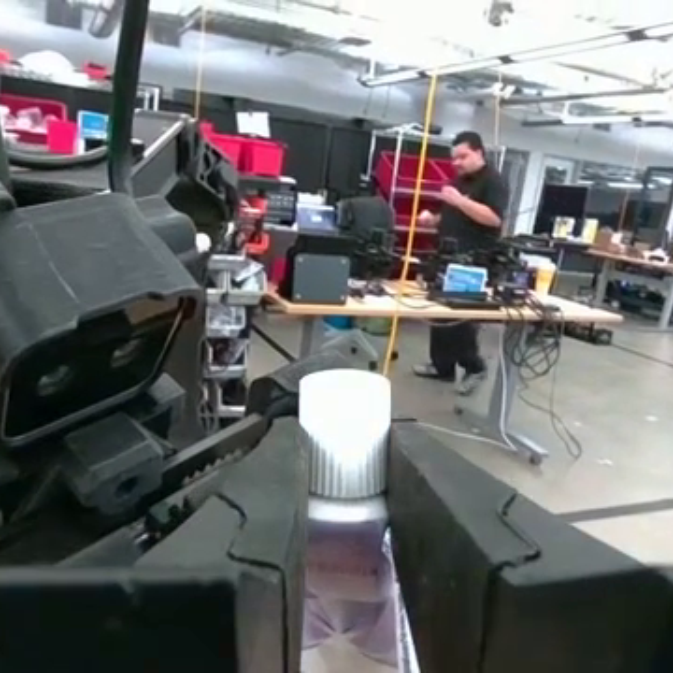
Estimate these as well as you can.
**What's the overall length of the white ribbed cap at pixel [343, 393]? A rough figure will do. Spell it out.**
Two centimetres

